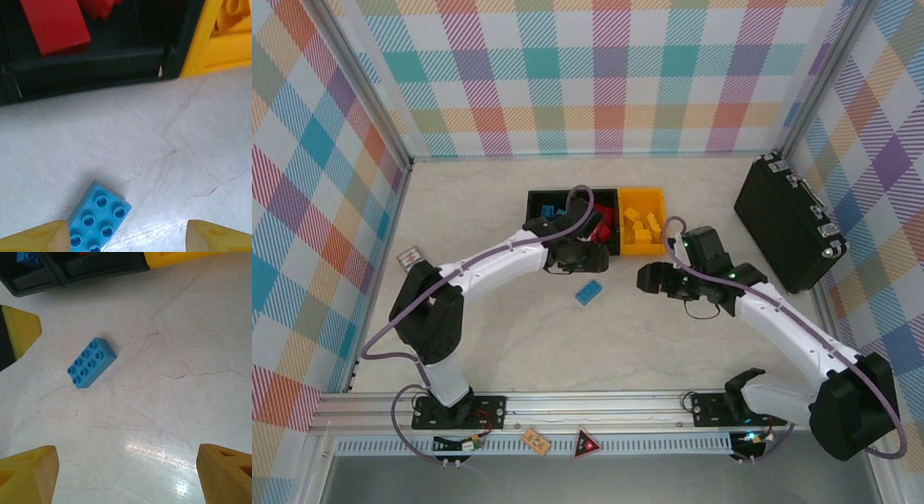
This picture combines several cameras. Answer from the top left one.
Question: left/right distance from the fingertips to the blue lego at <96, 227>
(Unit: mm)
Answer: left by 22 mm

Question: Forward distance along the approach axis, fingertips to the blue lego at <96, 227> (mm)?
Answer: about 60 mm

